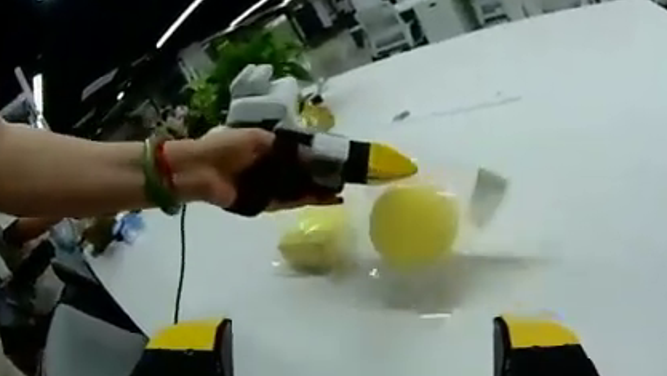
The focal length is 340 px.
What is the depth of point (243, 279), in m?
0.470
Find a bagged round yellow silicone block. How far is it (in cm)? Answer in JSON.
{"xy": [315, 247], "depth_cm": 39.5}
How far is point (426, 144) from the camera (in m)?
0.553
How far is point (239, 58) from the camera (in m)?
0.855
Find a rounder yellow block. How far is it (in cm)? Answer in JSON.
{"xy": [415, 220], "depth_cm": 30.5}
